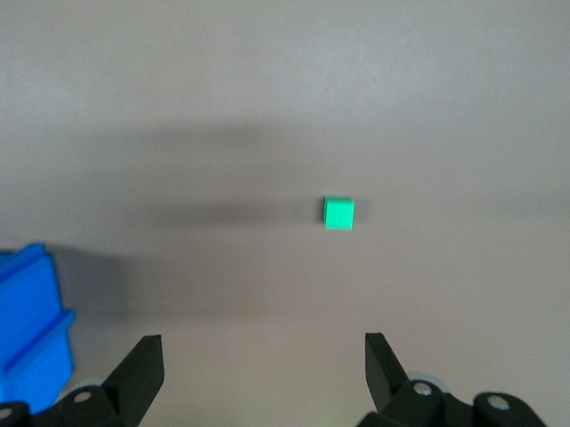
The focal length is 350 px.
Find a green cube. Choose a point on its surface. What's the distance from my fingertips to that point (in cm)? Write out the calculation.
Where the fingertips would meet: pixel (264, 340), depth ≈ 16.4 cm
Green cube: pixel (339, 208), depth ≈ 45.5 cm
Ahead = object depth − fingertip depth = 45.5 − 16.4 = 29.1 cm
Right of the fingertips ≈ 8.0 cm
Down from the fingertips ≈ -6.8 cm
Straight-line distance = √(ahead² + right² + down²) = √(29.1² + 8.0² + (-6.8)²) = 30.9 cm
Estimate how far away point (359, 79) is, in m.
0.43
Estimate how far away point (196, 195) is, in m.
0.48
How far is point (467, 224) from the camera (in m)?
0.48
